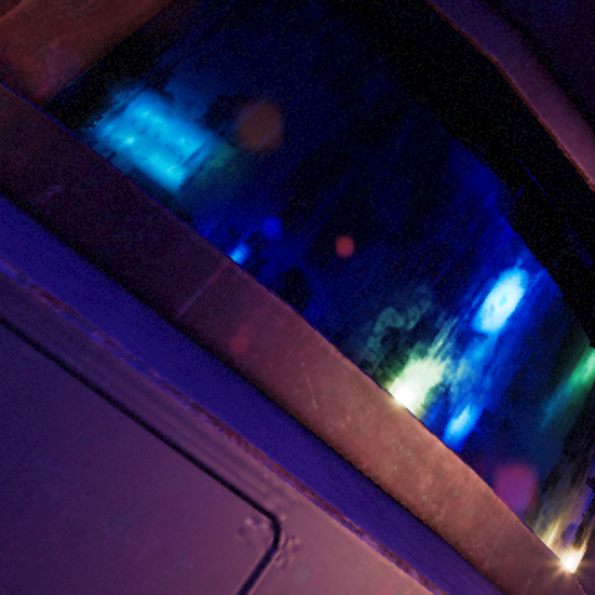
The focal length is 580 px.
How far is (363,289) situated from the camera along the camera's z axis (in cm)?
174

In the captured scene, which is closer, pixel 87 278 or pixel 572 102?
pixel 87 278

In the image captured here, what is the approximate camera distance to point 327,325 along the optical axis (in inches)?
66.6

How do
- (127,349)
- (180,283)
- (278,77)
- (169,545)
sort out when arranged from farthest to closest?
(278,77) → (180,283) → (127,349) → (169,545)

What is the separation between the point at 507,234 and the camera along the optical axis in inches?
76.2

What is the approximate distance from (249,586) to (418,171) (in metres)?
1.39

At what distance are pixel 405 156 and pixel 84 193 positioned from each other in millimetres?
950

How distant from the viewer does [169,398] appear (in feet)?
2.75

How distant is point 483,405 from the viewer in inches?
73.1

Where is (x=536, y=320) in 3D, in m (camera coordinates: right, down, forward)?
(0.86, 0.08, 1.97)

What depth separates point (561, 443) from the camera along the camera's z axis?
2081 millimetres

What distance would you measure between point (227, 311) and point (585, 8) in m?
1.37

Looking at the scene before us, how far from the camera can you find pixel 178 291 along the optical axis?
1.42 meters

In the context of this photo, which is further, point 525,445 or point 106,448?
point 525,445

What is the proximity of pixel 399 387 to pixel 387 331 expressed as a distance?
177 millimetres

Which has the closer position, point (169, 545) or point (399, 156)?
point (169, 545)

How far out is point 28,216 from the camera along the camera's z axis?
135 cm

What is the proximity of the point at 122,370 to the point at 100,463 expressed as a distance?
123 millimetres

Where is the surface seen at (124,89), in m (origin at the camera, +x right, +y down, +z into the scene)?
(-0.49, -0.61, 1.85)

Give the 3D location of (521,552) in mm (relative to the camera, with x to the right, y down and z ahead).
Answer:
(703, 799, 1697)

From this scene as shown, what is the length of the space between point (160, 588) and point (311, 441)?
1.78ft

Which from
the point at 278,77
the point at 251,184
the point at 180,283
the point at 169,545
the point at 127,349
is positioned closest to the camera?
the point at 169,545

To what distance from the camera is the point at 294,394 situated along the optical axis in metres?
1.43
